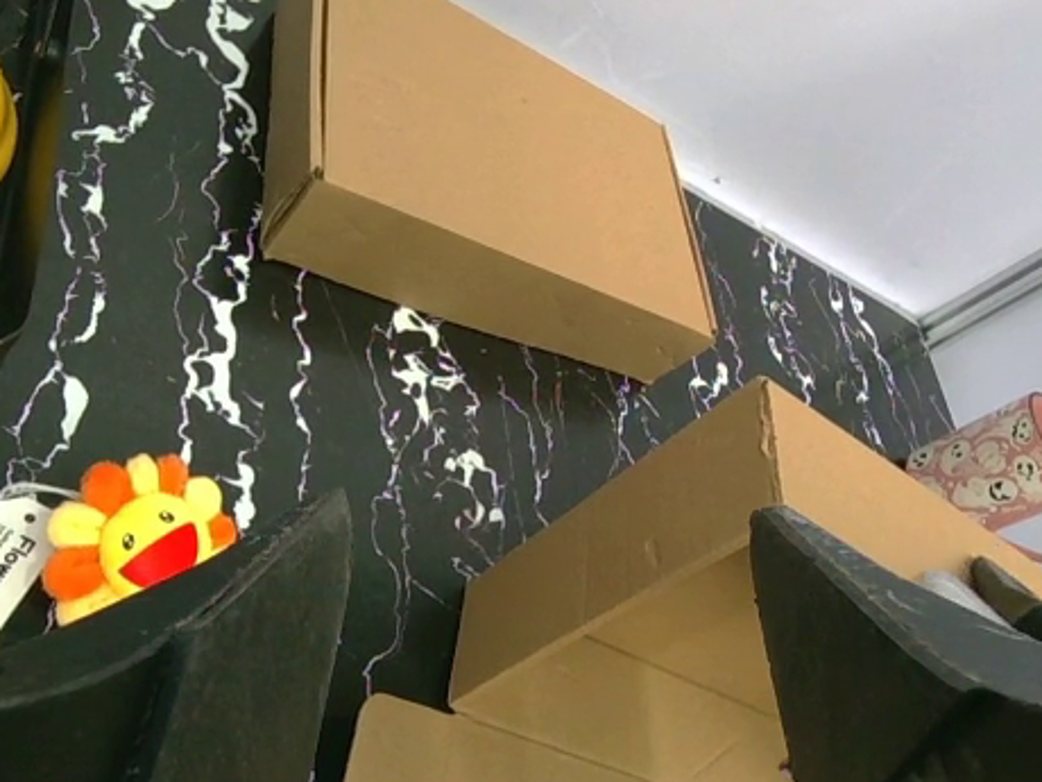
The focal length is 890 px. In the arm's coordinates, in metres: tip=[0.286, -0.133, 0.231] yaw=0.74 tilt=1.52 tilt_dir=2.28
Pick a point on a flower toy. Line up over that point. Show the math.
Flower toy: at (148, 522)
Where the gripper would land: (143, 778)
Gap right in the image: about -0.027 m
Gap up in the image: about 0.075 m
Image right, in the arm's axes = (cos(yaw), sin(yaw)) = (cos(0.74), sin(0.74)) = (0.738, 0.674)
Image up, in the arm's axes = (-sin(yaw), cos(yaw)) = (-0.674, 0.738)
Move = gap right * image right + gap up * image up = -0.027 * (0.738, 0.674) + 0.075 * (-0.674, 0.738) = (-0.070, 0.037) m
Goal = tip + move = (0.286, -0.133) + (-0.070, 0.037) = (0.216, -0.096) m
Length of the move = sqrt((-0.070)^2 + 0.037^2) = 0.079 m
Lined up to begin with (within 0.02 m)? 0.079 >= 0.02, so no
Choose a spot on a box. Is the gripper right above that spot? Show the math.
Box: at (456, 177)
Where the gripper would land: (143, 778)
Gap right in the image: about 0.052 m
Gap up in the image: about 0.283 m
Image right, in the arm's axes = (cos(yaw), sin(yaw)) = (cos(0.74), sin(0.74)) = (0.738, 0.674)
Image up, in the arm's axes = (-sin(yaw), cos(yaw)) = (-0.674, 0.738)
Move = gap right * image right + gap up * image up = 0.052 * (0.738, 0.674) + 0.283 * (-0.674, 0.738) = (-0.152, 0.244) m
Goal = tip + move = (0.286, -0.133) + (-0.152, 0.244) = (0.134, 0.111) m
Length of the move = sqrt((-0.152)^2 + 0.244^2) = 0.287 m
Lined up (within 0.02 m)? 0.287 >= 0.02, so no
